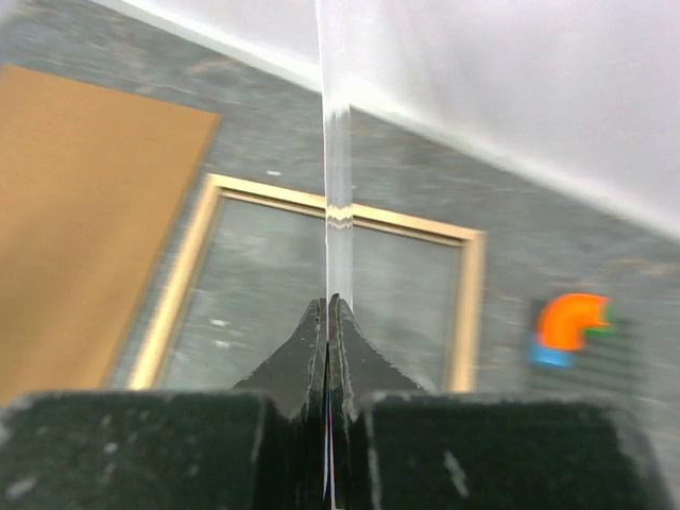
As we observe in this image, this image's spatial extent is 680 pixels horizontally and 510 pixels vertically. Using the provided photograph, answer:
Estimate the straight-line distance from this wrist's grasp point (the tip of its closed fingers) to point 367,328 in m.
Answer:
0.368

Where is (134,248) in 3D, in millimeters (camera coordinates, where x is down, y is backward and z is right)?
(-8, -523, -236)

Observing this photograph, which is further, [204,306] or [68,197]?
[68,197]

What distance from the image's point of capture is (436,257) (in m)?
0.554

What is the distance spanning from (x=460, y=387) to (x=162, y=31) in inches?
25.07

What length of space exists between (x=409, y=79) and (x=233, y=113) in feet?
0.781

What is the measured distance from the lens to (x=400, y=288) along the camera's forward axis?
533mm

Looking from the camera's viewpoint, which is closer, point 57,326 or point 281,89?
point 57,326

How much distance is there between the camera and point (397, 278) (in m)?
0.538

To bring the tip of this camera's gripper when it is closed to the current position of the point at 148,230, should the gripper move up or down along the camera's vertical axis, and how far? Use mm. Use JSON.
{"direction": "up", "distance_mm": 46}

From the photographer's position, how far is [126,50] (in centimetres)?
64.8

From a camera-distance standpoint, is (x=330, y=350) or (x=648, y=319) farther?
(x=648, y=319)

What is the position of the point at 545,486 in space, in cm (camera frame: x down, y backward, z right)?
(1.5, -3.0, 1.4)

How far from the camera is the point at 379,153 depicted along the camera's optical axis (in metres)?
0.610

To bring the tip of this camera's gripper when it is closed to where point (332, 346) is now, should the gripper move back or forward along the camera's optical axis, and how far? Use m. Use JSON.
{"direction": "back", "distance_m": 0.047}

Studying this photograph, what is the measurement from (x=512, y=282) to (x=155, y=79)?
544 mm

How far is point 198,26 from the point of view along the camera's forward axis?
665mm

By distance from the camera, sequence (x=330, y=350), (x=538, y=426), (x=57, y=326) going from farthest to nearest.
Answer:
1. (x=57, y=326)
2. (x=330, y=350)
3. (x=538, y=426)

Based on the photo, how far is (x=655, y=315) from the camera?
21.67 inches

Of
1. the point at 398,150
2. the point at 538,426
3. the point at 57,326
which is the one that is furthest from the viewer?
the point at 398,150

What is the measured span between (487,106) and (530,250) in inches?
7.42

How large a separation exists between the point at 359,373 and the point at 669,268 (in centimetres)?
64.3

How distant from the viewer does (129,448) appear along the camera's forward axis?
31mm

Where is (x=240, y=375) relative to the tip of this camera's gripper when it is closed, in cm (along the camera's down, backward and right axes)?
(10.9, -32.8, -10.0)

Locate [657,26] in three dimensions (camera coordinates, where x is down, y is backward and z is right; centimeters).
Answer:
(-21.4, -43.1, 29.7)

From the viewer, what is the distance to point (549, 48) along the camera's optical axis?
48.8 cm

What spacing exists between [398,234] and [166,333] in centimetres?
28.9
